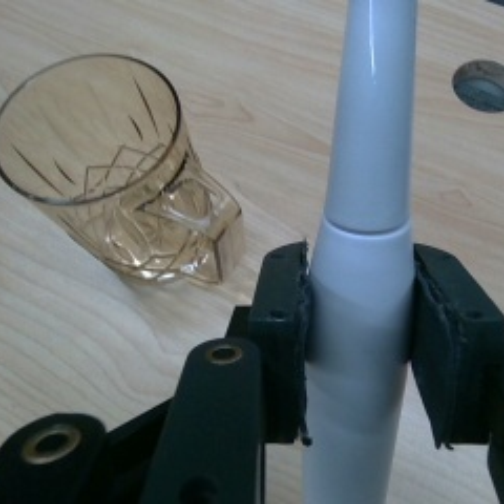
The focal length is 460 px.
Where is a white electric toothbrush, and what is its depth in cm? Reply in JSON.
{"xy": [362, 263], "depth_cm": 8.3}
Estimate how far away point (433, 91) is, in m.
0.325
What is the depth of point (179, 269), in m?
0.253
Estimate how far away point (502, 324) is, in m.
0.073
